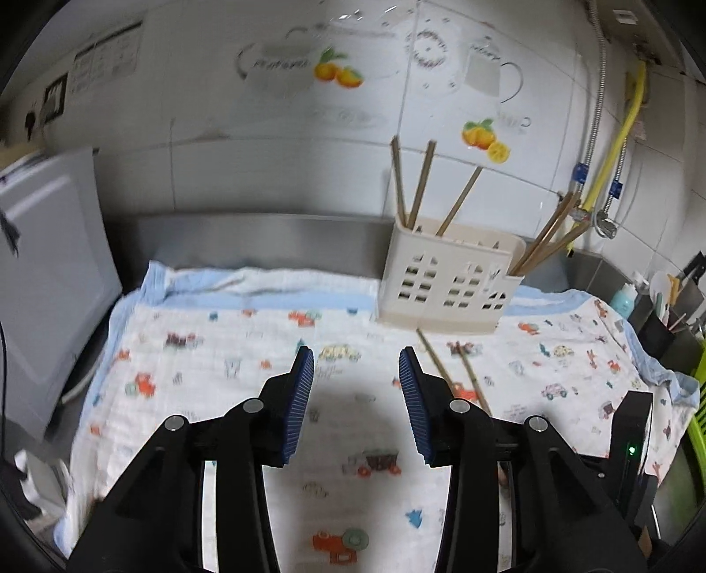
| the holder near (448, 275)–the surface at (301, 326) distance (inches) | 7.8 |
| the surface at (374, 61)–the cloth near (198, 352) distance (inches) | 17.2 |
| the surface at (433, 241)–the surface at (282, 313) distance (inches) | 8.6 |
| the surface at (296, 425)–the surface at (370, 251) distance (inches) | 13.5 |
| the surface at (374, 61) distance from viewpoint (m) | 0.271 |
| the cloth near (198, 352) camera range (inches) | 11.0 |
